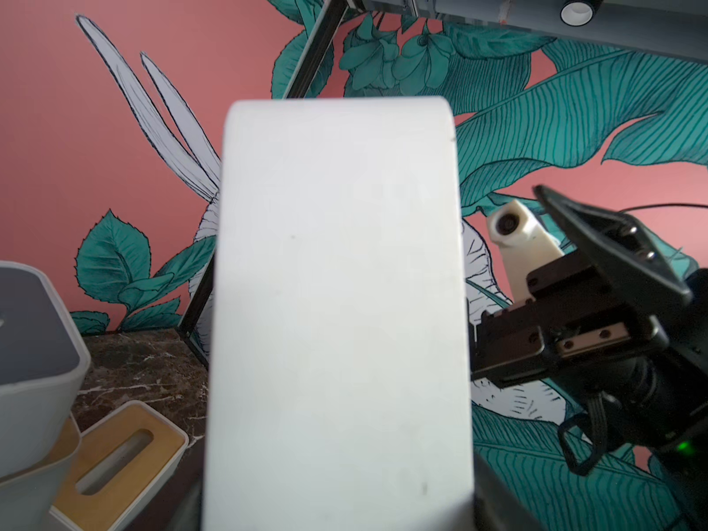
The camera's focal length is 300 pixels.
Input: Is point (x=457, y=86) further away from the camera than point (x=201, y=264)?
A) Yes B) No
Output: B
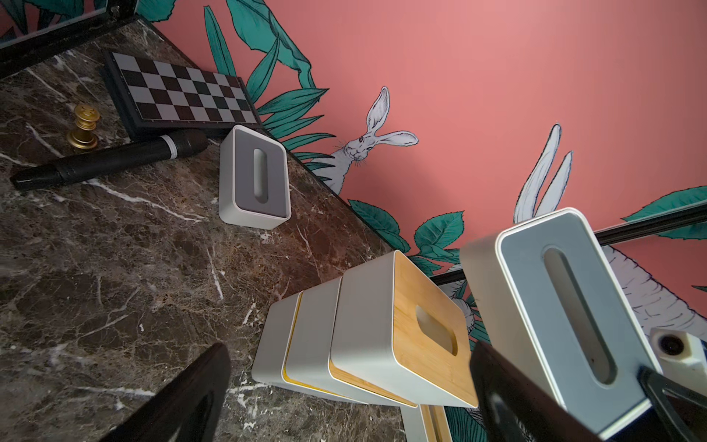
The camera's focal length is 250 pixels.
Input: Is point (x=577, y=182) further away from the camera than point (x=372, y=280)?
A) Yes B) No
Output: A
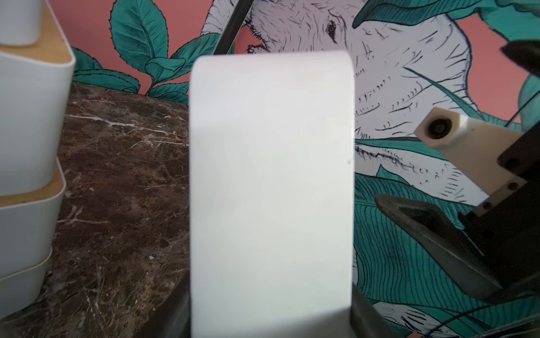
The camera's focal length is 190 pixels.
Input: Is point (x=123, y=285) further away from the camera than point (x=124, y=51)?
A) Yes B) No
Output: B
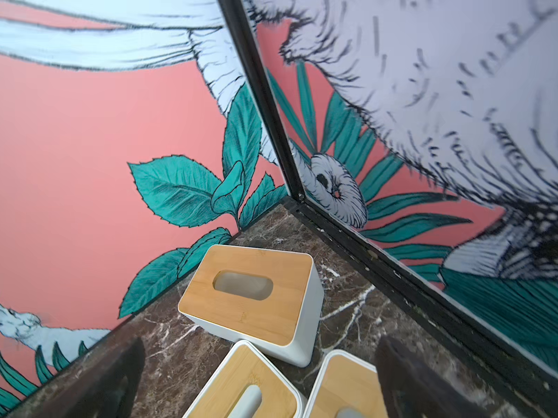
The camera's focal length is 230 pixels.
Input: Is point (x=378, y=73) further away from the camera than point (x=31, y=93)?
A) Yes B) No
Output: B
